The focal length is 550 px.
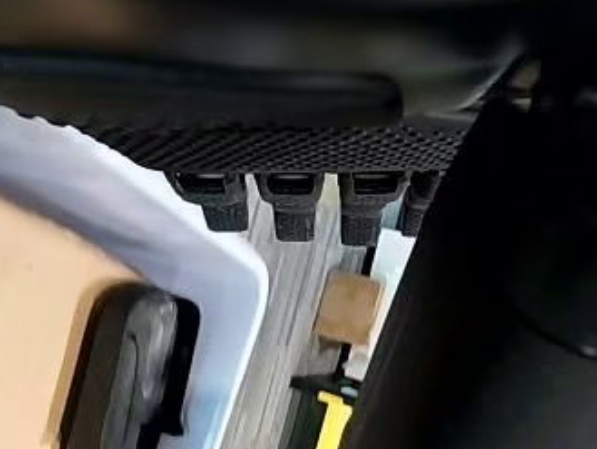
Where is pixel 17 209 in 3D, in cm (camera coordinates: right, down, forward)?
(-21.0, -0.9, 42.9)

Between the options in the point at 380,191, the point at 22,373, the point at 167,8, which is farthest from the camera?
the point at 22,373

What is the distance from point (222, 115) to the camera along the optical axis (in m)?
0.063

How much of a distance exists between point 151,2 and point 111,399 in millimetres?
499

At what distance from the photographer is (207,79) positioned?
0.057 meters

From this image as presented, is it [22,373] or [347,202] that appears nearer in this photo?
[347,202]

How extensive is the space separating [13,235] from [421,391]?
0.429 metres

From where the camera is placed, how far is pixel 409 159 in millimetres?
94

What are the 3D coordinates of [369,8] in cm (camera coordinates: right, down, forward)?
(0.6, -1.8, 4.9)

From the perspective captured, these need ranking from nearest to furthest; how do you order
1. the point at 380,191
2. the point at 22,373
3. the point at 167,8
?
the point at 167,8 < the point at 380,191 < the point at 22,373

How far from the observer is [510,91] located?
0.058 m

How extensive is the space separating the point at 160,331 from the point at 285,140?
49.2cm

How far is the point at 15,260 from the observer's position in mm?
429

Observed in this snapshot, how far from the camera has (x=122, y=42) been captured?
5.5 cm

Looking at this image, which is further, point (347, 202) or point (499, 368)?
point (347, 202)

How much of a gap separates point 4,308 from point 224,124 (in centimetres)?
41.4

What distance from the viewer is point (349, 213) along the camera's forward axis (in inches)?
6.32

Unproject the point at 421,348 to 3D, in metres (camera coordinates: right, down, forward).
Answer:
(0.014, 0.014, 0.060)

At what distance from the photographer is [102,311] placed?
50.3cm

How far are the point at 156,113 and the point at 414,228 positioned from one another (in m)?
0.115

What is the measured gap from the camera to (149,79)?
0.059 metres

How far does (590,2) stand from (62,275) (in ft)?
1.577

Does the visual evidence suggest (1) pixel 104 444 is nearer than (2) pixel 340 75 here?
No
